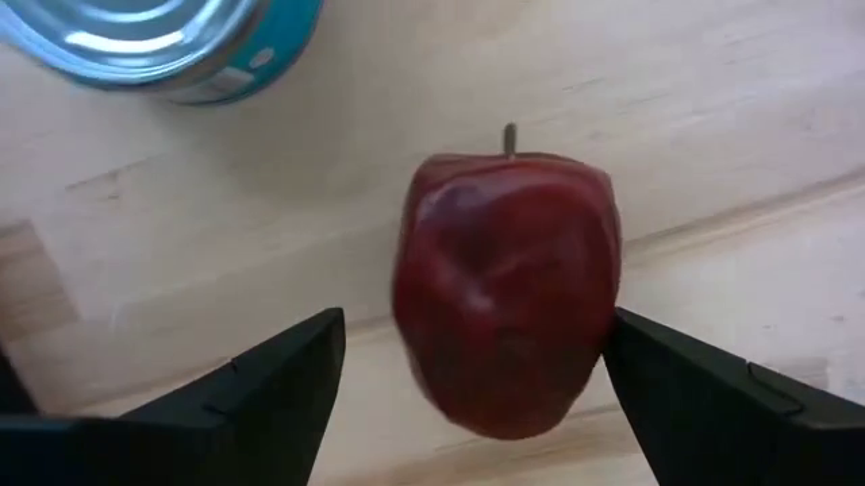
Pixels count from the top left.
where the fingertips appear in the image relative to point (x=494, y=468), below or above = above
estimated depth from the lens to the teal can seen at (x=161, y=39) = 103 millimetres
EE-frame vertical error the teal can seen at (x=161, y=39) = up: 67 millimetres
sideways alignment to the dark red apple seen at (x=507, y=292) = right: 5 millimetres
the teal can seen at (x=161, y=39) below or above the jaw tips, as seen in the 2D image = above
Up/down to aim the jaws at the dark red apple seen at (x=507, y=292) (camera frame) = up
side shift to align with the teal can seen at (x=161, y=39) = left: 76 millimetres
